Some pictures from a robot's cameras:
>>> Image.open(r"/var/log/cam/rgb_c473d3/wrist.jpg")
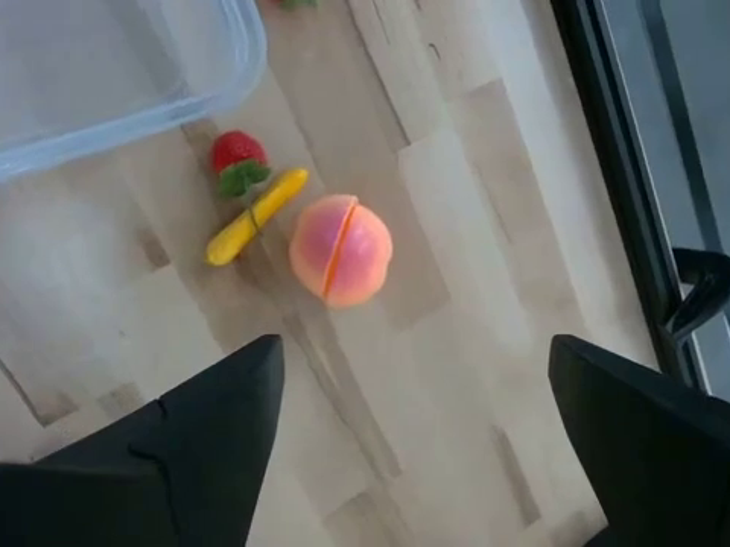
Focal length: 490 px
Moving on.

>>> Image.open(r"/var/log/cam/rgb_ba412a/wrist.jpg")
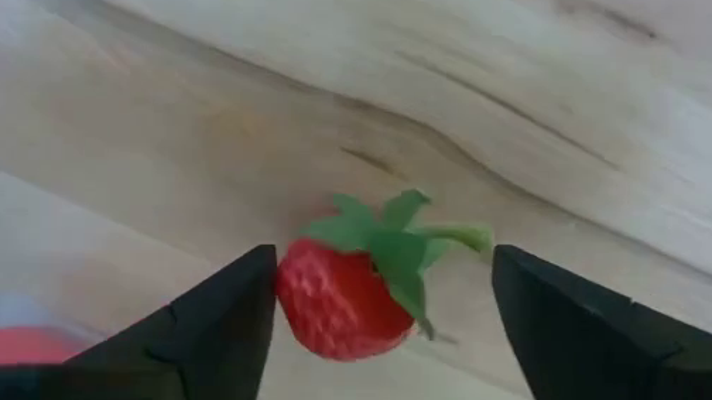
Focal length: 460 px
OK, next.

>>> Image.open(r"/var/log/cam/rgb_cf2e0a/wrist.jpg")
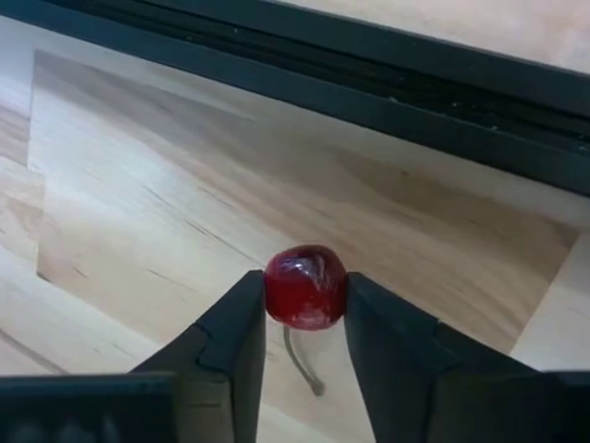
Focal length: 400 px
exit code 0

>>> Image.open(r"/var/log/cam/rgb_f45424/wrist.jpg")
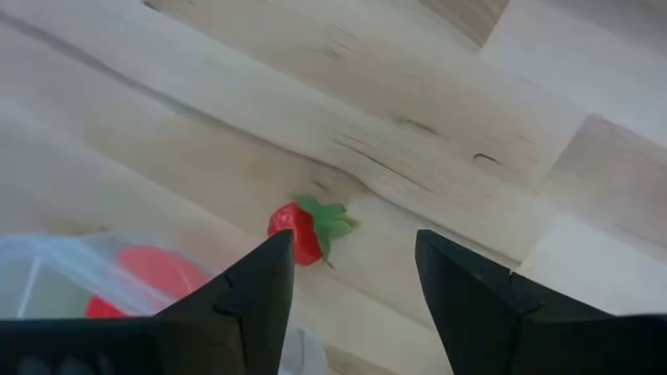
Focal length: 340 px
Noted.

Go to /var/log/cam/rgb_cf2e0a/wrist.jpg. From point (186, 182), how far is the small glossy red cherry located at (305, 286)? 5.8 centimeters
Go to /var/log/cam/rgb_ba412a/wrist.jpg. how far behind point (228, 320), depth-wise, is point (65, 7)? 3.0 centimeters
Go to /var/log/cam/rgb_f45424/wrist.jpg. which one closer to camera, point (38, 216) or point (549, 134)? point (549, 134)
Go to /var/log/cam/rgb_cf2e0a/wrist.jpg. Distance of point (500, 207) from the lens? 10.1 centimeters
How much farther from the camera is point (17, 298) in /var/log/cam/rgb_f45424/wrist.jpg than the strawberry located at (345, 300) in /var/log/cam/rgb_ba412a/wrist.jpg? 6.9 centimeters
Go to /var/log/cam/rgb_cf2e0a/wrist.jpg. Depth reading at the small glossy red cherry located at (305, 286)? 10.1 centimeters
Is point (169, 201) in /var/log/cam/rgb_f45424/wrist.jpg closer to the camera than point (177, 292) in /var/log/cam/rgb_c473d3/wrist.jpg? yes
